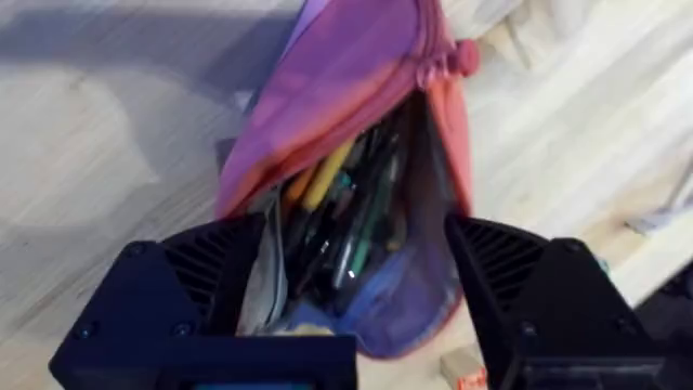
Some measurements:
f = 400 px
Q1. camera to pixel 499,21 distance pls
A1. Around 267 mm.

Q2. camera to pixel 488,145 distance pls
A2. Around 307 mm.

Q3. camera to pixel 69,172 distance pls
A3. Around 217 mm.

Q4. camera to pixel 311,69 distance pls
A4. Around 199 mm.

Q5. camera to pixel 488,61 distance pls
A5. Around 276 mm.

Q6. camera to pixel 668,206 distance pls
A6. Around 416 mm.

